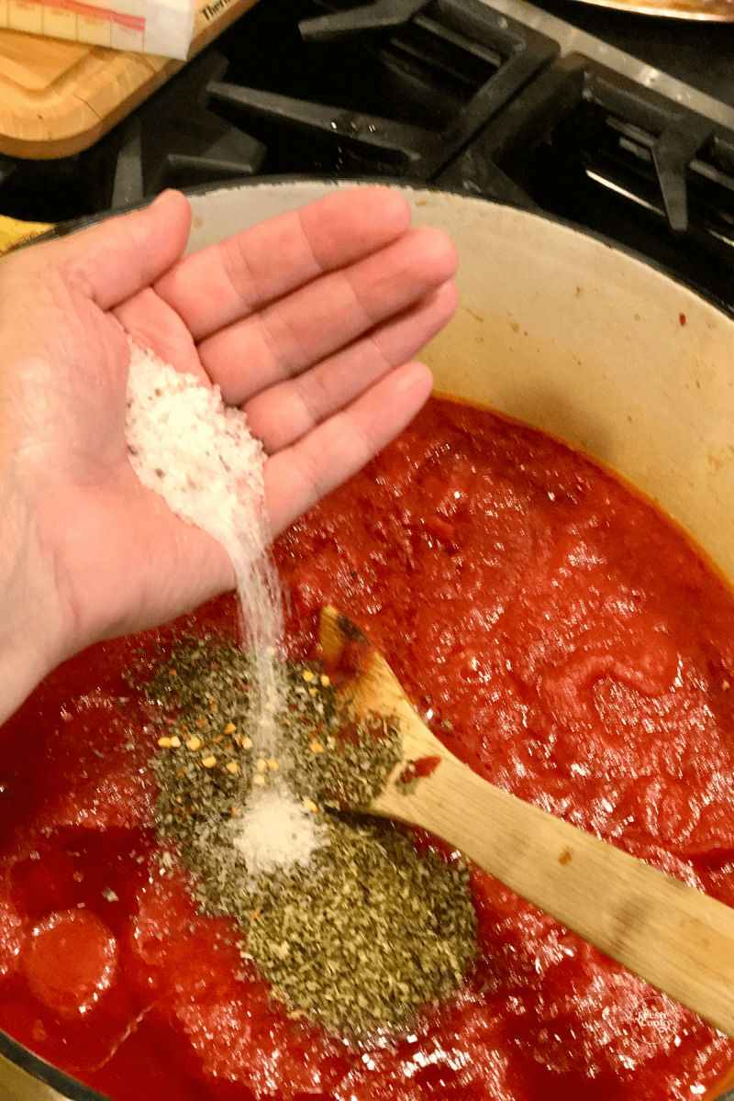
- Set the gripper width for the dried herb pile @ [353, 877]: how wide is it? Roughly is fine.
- 8 centimetres
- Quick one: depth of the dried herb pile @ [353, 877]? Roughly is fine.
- 38 centimetres
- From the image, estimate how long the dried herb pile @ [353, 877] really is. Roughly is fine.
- 14 centimetres
